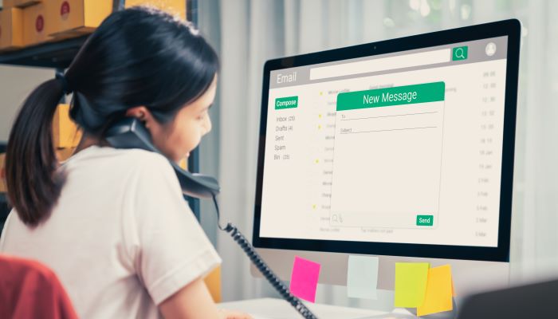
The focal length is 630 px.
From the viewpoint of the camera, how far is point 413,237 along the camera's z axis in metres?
1.04

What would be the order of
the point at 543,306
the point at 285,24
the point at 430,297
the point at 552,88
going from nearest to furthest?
the point at 543,306 < the point at 430,297 < the point at 552,88 < the point at 285,24

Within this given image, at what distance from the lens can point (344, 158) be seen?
113 centimetres

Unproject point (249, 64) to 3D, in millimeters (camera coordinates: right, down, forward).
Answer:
(-115, -378, 2496)

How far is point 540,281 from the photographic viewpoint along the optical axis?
327mm

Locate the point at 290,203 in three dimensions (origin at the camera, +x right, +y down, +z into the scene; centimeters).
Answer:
(2, 8, 119)

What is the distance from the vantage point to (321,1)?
228cm

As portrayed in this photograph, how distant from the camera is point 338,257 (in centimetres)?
112

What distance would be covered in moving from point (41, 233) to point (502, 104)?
696 millimetres

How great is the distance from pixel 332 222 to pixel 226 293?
1524 mm

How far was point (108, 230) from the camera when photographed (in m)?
0.77

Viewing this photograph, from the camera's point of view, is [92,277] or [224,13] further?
[224,13]

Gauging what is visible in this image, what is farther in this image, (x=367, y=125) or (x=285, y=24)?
(x=285, y=24)

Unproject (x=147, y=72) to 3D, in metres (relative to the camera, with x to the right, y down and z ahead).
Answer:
(-0.18, -0.12, 0.87)

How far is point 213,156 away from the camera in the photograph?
2652mm

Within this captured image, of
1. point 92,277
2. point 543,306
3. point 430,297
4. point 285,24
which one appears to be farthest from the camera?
point 285,24

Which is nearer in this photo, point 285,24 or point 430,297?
point 430,297

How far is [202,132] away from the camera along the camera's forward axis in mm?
1022

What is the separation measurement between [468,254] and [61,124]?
1596 millimetres

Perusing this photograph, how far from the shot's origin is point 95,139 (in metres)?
0.92

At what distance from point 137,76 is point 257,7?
1649mm

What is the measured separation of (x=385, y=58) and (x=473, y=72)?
17cm

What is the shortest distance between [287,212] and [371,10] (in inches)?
45.8
